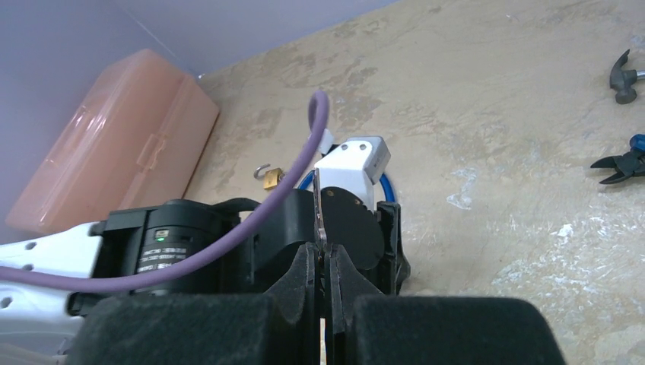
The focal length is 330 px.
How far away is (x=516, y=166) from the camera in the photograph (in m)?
0.396

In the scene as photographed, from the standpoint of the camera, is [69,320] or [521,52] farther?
[521,52]

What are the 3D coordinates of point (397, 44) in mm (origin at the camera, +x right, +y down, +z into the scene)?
(127, -263, 607)

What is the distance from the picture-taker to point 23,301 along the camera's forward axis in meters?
0.177

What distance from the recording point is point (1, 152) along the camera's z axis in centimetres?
63.4

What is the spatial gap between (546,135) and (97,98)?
79.8cm

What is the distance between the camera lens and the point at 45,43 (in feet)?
2.306

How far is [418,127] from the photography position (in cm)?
49.8

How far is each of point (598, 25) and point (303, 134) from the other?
461 mm

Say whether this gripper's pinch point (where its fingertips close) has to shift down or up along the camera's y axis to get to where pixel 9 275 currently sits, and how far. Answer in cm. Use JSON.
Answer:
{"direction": "down", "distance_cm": 2.2}

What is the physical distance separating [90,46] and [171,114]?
1.009 feet

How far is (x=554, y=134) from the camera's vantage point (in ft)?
1.281

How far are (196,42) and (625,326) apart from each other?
1.011 meters

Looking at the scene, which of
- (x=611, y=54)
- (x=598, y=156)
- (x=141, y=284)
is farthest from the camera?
(x=611, y=54)

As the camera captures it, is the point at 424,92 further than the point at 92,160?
No

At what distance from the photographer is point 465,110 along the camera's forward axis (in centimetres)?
46.9

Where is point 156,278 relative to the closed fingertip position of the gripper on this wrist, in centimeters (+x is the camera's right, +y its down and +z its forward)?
(-8.9, 2.2, 2.5)

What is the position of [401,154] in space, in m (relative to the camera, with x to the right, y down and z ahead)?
(0.108, -0.048, 0.490)

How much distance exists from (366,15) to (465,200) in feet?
1.611

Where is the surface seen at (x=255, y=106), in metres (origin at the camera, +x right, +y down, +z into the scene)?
(-0.166, -0.183, 0.754)

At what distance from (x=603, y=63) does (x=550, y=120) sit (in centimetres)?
9.6

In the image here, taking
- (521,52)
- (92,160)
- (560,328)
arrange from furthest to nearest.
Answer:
(92,160)
(521,52)
(560,328)

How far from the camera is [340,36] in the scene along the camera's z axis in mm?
715

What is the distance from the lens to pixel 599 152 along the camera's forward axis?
35.8 cm

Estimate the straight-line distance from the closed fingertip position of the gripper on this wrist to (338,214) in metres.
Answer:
0.043

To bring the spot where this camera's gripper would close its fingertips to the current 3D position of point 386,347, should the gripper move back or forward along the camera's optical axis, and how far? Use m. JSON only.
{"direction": "back", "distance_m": 0.116}

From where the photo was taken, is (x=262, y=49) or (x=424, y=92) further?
(x=262, y=49)
